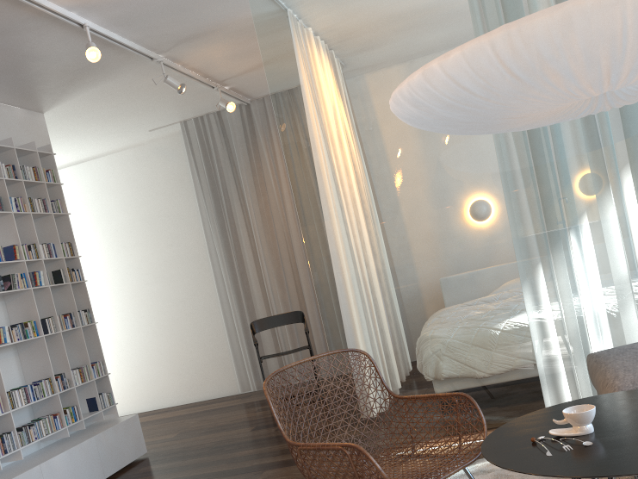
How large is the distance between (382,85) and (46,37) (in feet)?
6.71

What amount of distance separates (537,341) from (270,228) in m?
3.80

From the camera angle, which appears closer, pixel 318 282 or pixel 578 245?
pixel 578 245

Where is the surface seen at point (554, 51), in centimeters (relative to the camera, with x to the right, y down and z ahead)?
(65, -52, 220)

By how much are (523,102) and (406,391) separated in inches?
81.4

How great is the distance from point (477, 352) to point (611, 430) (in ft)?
6.22

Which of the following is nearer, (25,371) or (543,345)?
(543,345)

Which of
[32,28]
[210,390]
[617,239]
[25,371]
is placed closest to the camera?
[617,239]

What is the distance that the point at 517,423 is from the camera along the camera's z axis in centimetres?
242

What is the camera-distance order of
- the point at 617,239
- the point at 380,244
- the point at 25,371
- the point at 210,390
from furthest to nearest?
1. the point at 210,390
2. the point at 25,371
3. the point at 380,244
4. the point at 617,239

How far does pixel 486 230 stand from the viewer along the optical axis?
13.1 feet

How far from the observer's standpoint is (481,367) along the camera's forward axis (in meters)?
4.02

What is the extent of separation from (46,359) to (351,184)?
243 centimetres

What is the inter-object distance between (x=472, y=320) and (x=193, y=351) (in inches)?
178

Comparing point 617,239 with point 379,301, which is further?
point 379,301

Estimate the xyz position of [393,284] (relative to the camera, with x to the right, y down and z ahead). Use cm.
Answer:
(40, 25, 412)

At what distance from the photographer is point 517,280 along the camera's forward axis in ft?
13.0

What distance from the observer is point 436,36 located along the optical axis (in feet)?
13.3

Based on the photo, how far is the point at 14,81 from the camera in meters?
5.24

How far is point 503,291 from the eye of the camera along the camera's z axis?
13.1 feet

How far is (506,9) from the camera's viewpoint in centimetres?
396

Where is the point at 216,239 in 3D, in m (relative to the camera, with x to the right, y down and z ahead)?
(-1.00, 0.01, 7.46)

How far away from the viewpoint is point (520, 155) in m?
3.96
